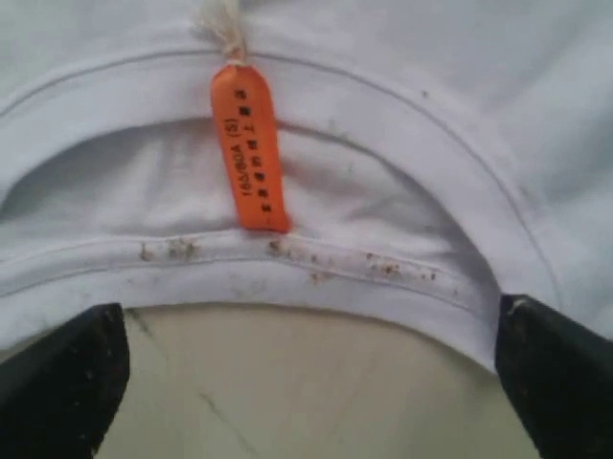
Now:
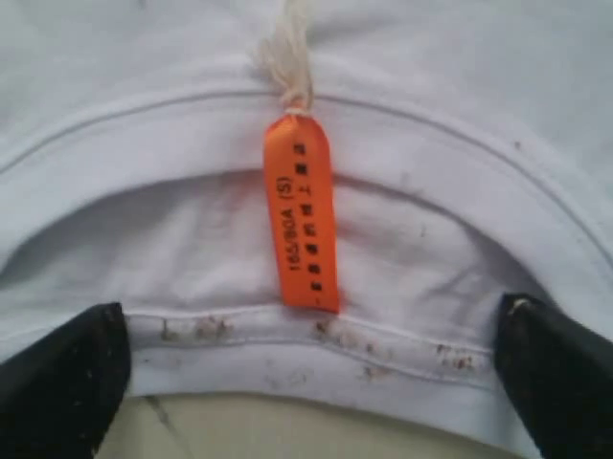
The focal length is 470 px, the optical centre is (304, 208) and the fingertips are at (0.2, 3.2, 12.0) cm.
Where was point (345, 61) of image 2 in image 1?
[277, 23]
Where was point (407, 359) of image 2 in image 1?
[344, 265]
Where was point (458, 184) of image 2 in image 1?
[377, 128]
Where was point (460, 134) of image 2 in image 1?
[376, 85]
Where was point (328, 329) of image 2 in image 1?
[279, 246]
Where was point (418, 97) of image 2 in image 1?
[340, 53]
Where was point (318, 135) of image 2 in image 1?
[256, 82]
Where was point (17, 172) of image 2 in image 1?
[7, 122]
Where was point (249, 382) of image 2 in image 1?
[217, 293]
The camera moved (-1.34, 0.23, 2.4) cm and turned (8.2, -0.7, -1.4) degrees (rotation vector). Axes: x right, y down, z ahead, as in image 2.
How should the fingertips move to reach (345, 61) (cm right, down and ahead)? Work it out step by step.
Match in image 1: (277, 23)
Lens distortion: small
With the camera's turn undone = (277, 23) rotated by (-8.2, 0.7, 1.4) degrees = (287, 97)
Shift in x = 287 - 345 = -58 px
Pixels from centre = 287 - 304 = -17 px
Depth = (focal length * move right - pixels from centre * move ahead) / shift = (470 * (-1.34) - (-17) * 2.4) / (-58) = (-629.8 - (-40.8)) / (-58) = -589 / (-58) = 10.2 cm
Right of the camera = (x - centre x) * depth / focal length = (345 - 304) * 10.2 / 470 = 0.9 cm
Down from the camera = (y - centre y) * depth / focal length = (61 - 208) * 10.2 / 470 = -3.2 cm
From the fingertips = (right, down, depth) - fingertips = (0.9, -3.2, 10.2) - (0.2, 3.2, 12.0) = (0.7, -6.4, -1.8) cm
Between the fingers? no
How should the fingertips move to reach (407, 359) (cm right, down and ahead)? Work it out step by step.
Match in image 1: (344, 265)
Lens distortion: small
With the camera's turn undone = (344, 265) rotated by (-8.2, 0.7, 1.4) degrees = (349, 336)
Shift in x = 349 - 407 = -58 px
Pixels from centre = 349 - 304 = 45 px
Depth = (focal length * move right - pixels from centre * move ahead) / shift = (470 * (-1.34) - 45 * 2.4) / (-58) = (-629.8 - 108) / (-58) = -737.8 / (-58) = 12.7 cm
Right of the camera = (x - centre x) * depth / focal length = (407 - 304) * 12.7 / 470 = 2.8 cm
Down from the camera = (y - centre y) * depth / focal length = (359 - 208) * 12.7 / 470 = 4.1 cm
From the fingertips = (right, down, depth) - fingertips = (2.8, 4.1, 12.7) - (0.2, 3.2, 12.0) = (2.6, 0.9, 0.7) cm
Between the fingers? maybe
